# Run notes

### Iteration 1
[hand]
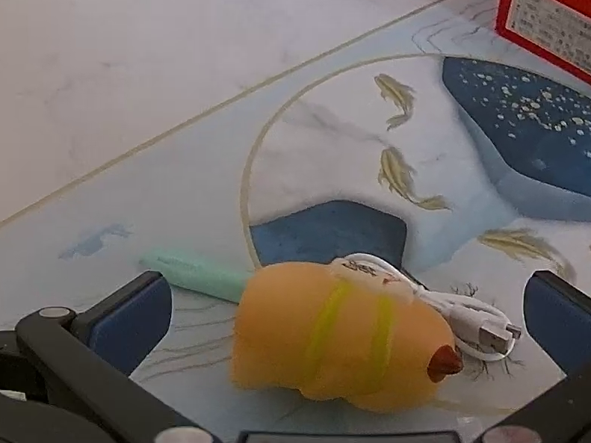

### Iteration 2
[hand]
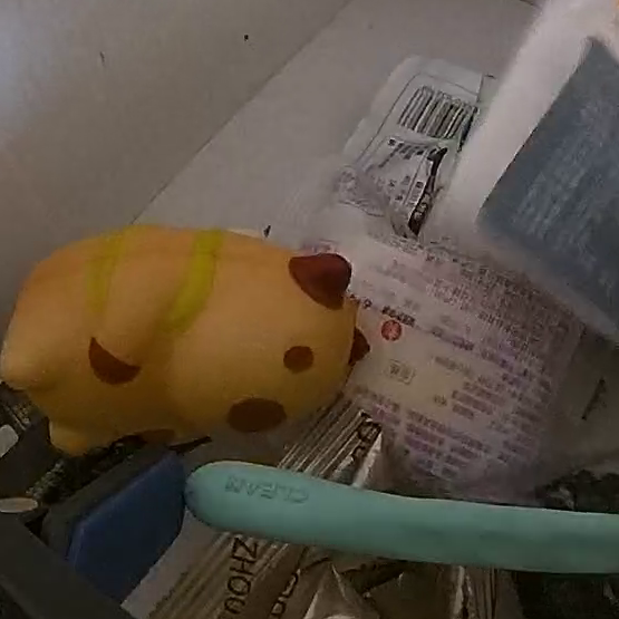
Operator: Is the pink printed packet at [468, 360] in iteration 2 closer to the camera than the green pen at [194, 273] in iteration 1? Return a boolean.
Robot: true
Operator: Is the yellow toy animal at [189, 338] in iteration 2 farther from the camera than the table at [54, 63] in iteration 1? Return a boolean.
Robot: false
